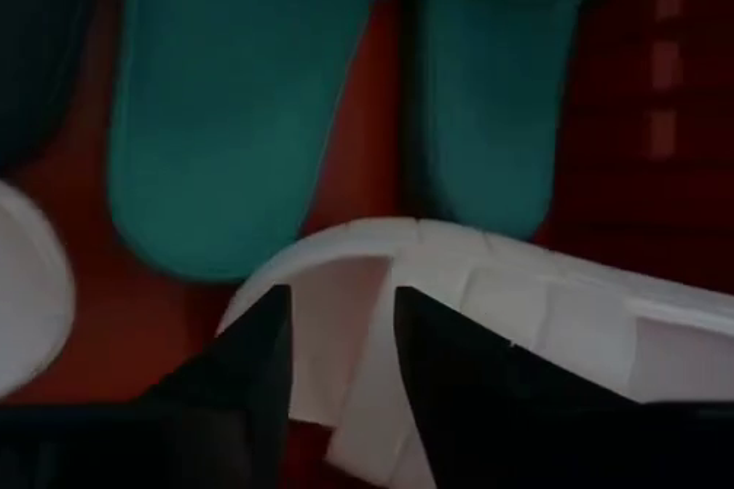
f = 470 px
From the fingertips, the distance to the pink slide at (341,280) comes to 33 mm.
